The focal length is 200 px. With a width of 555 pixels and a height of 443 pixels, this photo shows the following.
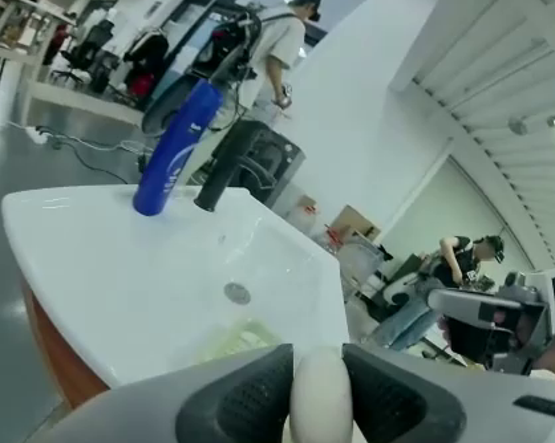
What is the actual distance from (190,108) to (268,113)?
271.7 centimetres

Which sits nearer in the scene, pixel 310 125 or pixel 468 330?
pixel 468 330

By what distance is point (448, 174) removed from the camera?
2.22 meters

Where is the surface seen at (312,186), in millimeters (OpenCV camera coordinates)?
(459, -477, 2655)

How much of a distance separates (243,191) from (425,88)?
2947mm

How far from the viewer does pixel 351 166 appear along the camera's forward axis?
8.220 ft

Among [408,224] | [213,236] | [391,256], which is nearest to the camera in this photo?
[213,236]

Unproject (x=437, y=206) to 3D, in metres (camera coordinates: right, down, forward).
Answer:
(2.240, -0.283, 2.310)

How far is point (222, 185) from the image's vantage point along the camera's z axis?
377 millimetres

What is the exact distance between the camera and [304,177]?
2665mm

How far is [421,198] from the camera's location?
235.6 centimetres

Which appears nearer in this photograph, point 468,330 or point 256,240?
point 468,330

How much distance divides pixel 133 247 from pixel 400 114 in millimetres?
3067

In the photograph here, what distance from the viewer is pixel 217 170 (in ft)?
1.20

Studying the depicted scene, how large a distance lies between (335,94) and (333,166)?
38.95 inches

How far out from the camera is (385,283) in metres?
2.54

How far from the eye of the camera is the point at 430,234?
237.7cm

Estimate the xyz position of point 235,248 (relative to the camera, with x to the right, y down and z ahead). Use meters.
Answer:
(-0.084, 0.053, 0.404)

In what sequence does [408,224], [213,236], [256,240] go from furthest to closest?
[408,224] > [256,240] > [213,236]

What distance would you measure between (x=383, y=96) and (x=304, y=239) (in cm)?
272.0

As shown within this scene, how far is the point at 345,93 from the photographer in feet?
7.85

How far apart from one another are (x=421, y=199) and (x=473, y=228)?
3.499 ft

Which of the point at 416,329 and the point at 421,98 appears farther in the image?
the point at 421,98
